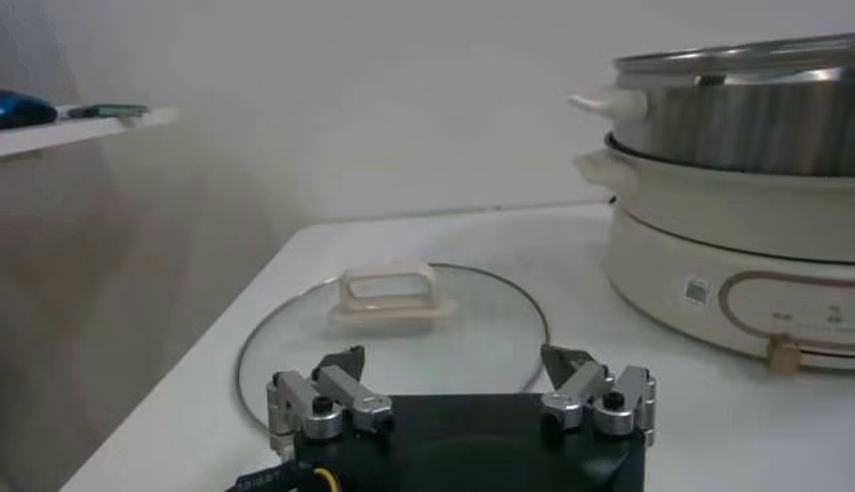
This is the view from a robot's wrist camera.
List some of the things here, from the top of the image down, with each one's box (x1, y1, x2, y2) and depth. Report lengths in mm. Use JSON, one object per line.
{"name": "stainless steel steamer pot", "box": [572, 33, 855, 176], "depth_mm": 257}
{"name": "white electric cooker", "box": [570, 33, 855, 373], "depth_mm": 287}
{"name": "glass pot lid", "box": [615, 33, 855, 74], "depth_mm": 241}
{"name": "glass pot lid", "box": [235, 262, 549, 428], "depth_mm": 415}

